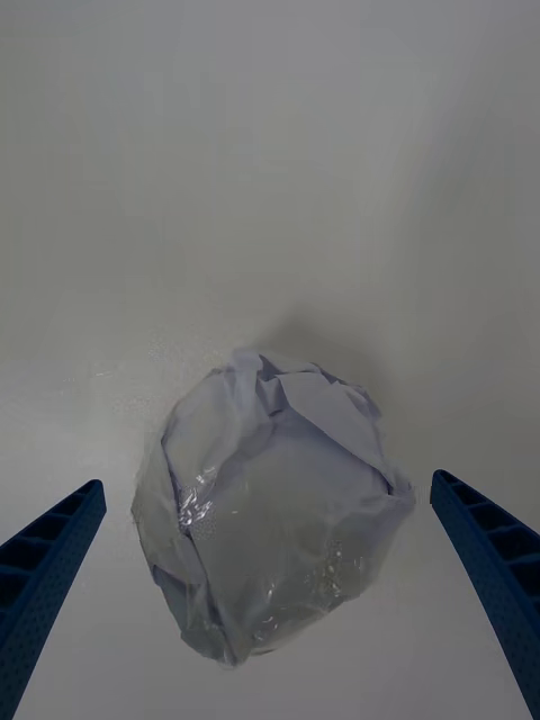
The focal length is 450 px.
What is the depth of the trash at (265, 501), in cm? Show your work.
Real span ≈ 6.7 cm
Edge pixels: (195, 386), (332, 610)
Span in pixels = √((332 - 195)² + (610 - 386)²) = 263 px
Distance from the camera = focal length · real span / span in pixels = 450 · 6.7 / 263 = 11.5 cm
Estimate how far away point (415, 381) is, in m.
0.16
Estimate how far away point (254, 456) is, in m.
0.11
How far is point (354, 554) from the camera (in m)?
0.11
